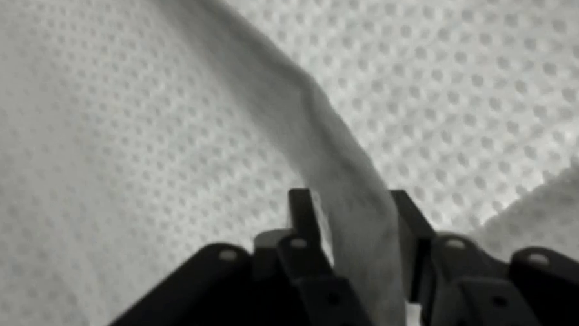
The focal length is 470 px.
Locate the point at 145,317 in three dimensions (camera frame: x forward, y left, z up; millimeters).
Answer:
(93, 29, -31)

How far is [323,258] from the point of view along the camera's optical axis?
119mm

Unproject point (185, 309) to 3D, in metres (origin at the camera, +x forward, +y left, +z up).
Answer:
(0.096, 0.021, -0.030)

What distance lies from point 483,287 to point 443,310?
0.69 inches

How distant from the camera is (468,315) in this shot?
97mm

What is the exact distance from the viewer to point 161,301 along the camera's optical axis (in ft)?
0.322

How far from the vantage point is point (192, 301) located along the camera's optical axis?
99 mm

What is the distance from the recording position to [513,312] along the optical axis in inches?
3.70

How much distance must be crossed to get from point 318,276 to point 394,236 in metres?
0.063

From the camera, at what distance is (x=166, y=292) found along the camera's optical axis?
101 millimetres

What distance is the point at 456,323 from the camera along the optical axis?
0.104 metres

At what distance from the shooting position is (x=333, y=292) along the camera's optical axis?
0.098 m

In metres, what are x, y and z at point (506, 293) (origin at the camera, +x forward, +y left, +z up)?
(0.100, -0.045, -0.027)

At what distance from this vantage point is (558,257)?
0.122 metres
